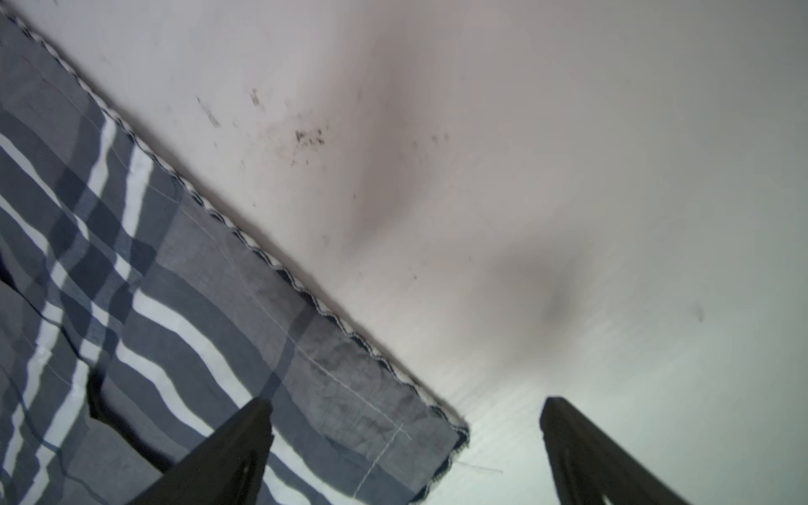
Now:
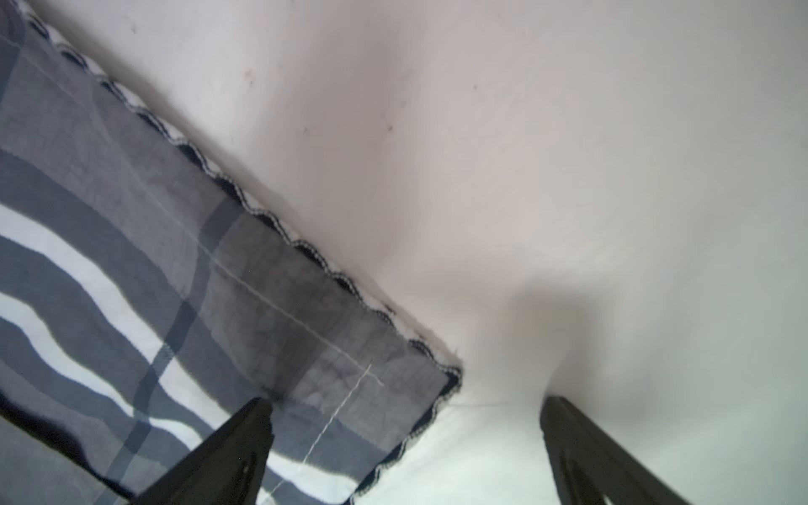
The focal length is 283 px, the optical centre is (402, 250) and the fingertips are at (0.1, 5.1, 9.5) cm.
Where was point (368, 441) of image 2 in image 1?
[401, 483]
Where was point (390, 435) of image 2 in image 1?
[417, 478]
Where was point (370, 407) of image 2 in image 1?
[402, 456]
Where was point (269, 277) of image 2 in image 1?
[333, 359]
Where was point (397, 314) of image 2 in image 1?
[421, 385]
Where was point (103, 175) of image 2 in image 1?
[222, 283]
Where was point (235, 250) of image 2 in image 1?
[311, 340]
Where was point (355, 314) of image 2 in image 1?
[391, 385]
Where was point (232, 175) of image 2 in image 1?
[310, 290]
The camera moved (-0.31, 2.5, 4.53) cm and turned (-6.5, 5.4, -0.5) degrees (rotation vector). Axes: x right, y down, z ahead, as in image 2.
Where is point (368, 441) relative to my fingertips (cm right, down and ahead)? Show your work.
Same point in image 1: (401, 483)
Lens distortion: small
With the camera's turn undone = (401, 483) rotated by (6.5, -5.4, 0.5) degrees = (374, 434)
Disparity in y = 434 - 441 = -7 px, too small to triangulate
Estimated depth ≈ 10.8 cm
Right of the camera ≈ -1.3 cm
Down from the camera ≈ 6.8 cm
Offset = (right, down, depth) - fingertips = (-1.3, 6.8, 10.8) - (0.1, 5.1, 9.5) = (-1.4, 1.7, 1.3) cm
Between the fingers? no
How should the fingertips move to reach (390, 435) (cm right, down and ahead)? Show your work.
Same point in image 1: (417, 478)
Lens distortion: small
With the camera's turn undone = (417, 478) rotated by (6.5, -5.4, 0.5) degrees = (388, 429)
Disparity in y = 429 - 435 = -6 px, too small to triangulate
Estimated depth ≈ 10.6 cm
Right of the camera ≈ -0.5 cm
Down from the camera ≈ 6.5 cm
Offset = (right, down, depth) - fingertips = (-0.5, 6.5, 10.6) - (0.1, 5.1, 9.5) = (-0.6, 1.4, 1.1) cm
Between the fingers? maybe
